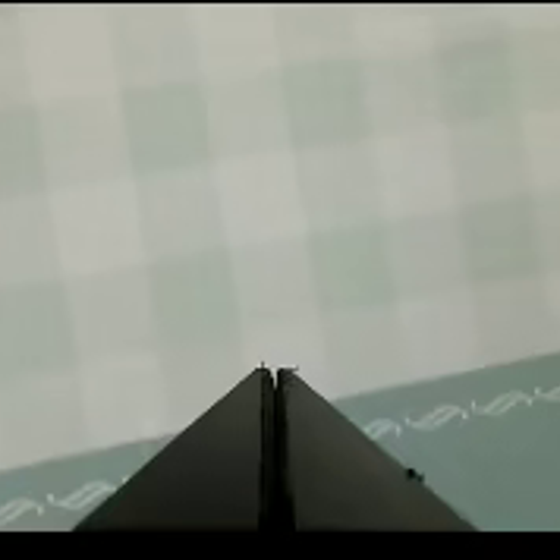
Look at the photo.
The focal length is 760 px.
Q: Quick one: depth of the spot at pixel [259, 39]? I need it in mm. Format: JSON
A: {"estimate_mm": 355}
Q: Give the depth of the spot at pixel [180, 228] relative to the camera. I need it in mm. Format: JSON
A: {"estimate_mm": 352}
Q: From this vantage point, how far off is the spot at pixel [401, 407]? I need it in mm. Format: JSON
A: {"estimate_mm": 368}
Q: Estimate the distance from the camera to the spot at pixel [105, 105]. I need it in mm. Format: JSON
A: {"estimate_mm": 346}
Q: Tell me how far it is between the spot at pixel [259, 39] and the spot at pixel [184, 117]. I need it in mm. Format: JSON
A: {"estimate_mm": 52}
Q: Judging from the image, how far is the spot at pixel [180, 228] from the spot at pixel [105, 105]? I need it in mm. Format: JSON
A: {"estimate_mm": 65}
